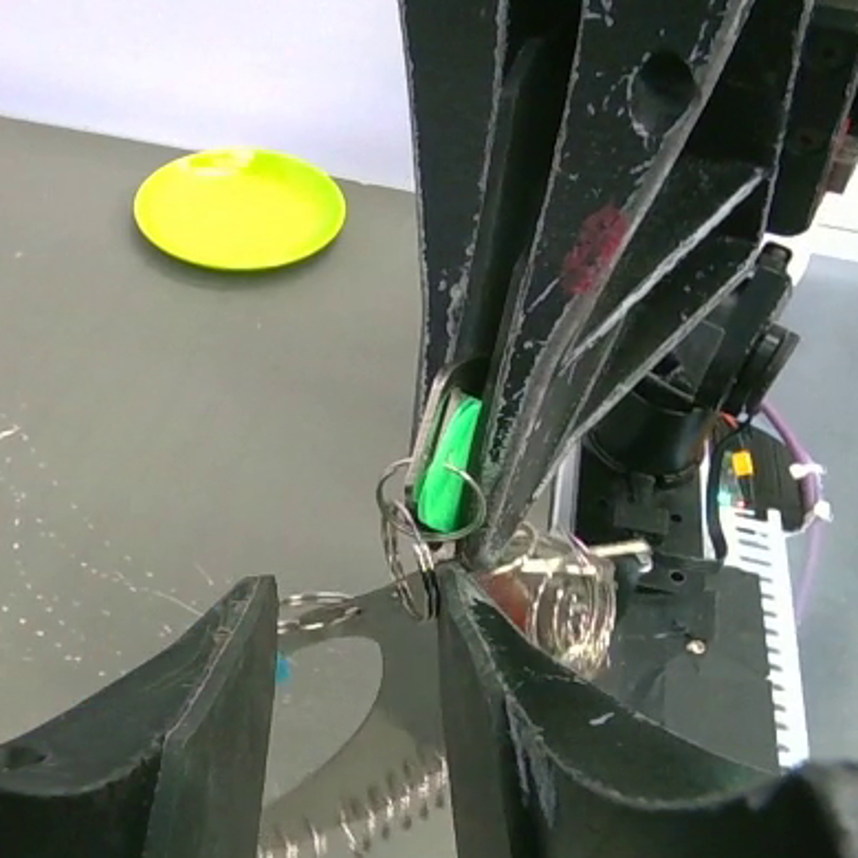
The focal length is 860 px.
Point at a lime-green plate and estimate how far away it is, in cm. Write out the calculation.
Position in the image: (232, 210)
Endpoints: (135, 210), (344, 210)
Apparent size = 344 - 135 = 209 px
Real size ≈ 15.2 cm
Distance from the camera = focal length * real size / apparent size = 860 * 15.2 / 209 = 62.5 cm
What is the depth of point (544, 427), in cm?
13.7
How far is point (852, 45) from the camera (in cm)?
11.3
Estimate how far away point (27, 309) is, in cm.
56.4
